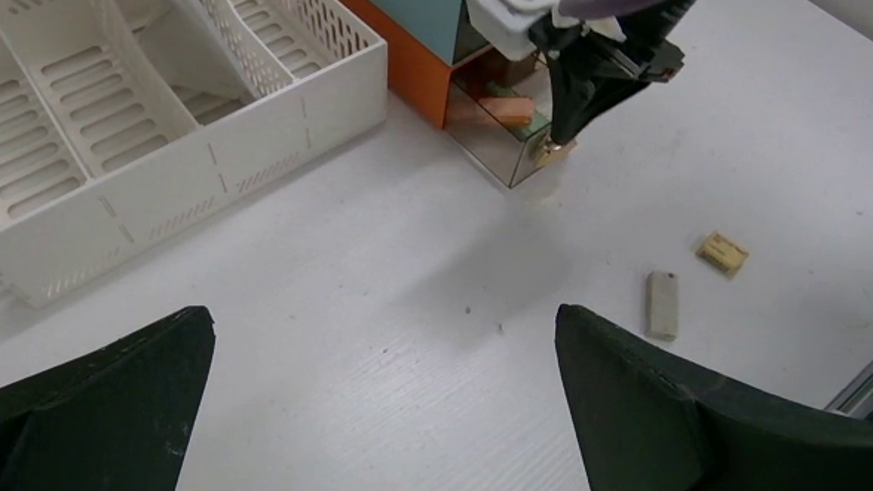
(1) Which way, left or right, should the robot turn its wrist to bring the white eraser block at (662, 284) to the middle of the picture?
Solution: Right
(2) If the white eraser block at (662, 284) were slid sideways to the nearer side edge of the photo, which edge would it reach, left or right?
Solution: Right
